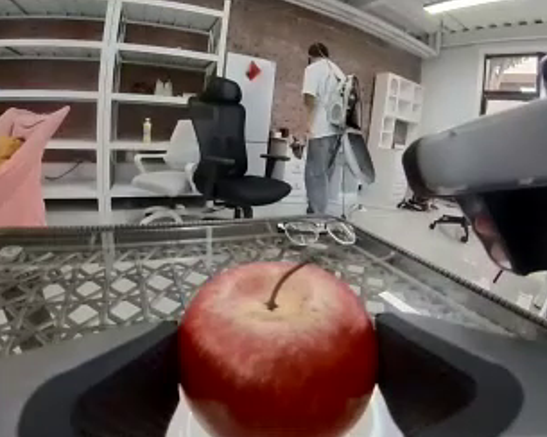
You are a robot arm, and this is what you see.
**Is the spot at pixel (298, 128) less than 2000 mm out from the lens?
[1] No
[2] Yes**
1

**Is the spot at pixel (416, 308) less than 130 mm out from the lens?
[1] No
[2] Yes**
1

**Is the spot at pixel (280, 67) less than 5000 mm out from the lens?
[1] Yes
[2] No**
1

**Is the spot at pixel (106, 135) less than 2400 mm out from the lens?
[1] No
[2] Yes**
2

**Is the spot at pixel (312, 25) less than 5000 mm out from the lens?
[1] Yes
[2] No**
1

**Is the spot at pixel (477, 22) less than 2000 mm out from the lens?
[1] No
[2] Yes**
1

